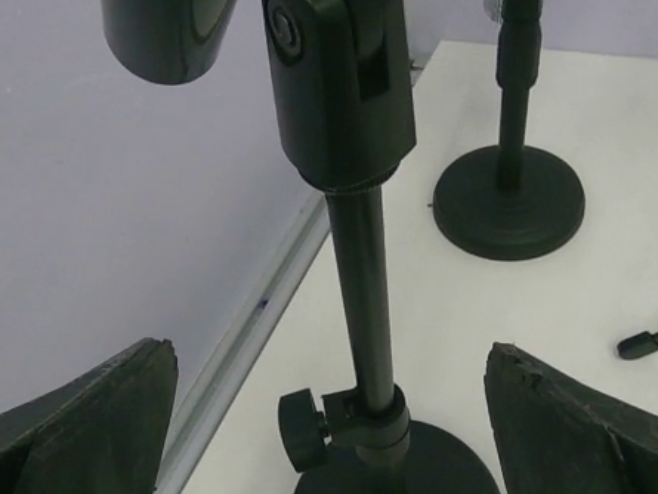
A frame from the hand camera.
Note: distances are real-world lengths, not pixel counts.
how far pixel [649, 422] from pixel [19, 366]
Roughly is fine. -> 0.29 m
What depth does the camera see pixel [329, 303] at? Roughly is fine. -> 0.41 m
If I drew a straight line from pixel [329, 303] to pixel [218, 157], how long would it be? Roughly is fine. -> 0.13 m
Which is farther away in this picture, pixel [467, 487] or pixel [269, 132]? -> pixel [269, 132]
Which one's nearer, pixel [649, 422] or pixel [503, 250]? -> pixel [649, 422]
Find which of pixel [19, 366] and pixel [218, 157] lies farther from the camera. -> pixel [218, 157]
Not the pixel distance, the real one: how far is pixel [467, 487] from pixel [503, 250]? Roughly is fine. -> 0.17 m
